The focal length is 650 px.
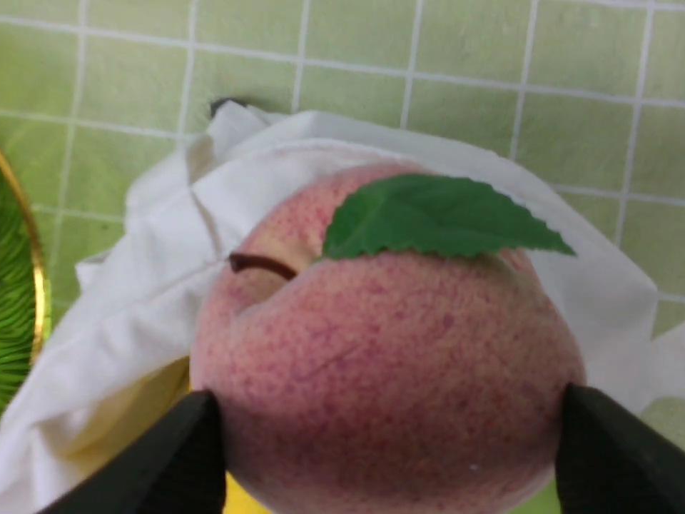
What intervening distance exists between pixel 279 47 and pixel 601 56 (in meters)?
0.139

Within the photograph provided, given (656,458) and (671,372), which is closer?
(656,458)

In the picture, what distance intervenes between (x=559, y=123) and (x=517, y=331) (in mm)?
197

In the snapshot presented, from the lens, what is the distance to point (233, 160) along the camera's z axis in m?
0.191

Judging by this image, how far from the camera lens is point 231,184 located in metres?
0.188

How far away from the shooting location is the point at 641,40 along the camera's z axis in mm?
275

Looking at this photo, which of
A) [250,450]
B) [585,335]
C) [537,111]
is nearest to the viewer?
[250,450]

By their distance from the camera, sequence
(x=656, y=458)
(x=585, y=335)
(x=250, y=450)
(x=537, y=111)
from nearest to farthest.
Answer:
(x=656, y=458) → (x=250, y=450) → (x=585, y=335) → (x=537, y=111)

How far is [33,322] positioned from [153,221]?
130mm

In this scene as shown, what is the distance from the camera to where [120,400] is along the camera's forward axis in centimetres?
19.9

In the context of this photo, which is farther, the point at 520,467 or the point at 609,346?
the point at 609,346

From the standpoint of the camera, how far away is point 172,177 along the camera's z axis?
0.657ft

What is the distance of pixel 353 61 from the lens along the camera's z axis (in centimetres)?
28.5

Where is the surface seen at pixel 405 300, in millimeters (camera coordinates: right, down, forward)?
(10, 7, 100)

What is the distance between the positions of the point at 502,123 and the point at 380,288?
0.199 meters

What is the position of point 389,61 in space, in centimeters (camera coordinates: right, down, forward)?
(2.0, -8.5, 28.4)

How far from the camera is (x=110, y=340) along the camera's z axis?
188 mm

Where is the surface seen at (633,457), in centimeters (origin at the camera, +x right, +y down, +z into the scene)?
(4.0, 2.7, 8.7)

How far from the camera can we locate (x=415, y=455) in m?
0.099

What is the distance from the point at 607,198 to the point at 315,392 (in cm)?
21.7

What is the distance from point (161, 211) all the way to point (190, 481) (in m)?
0.111

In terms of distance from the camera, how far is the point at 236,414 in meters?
0.107

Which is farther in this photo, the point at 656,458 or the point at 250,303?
the point at 250,303
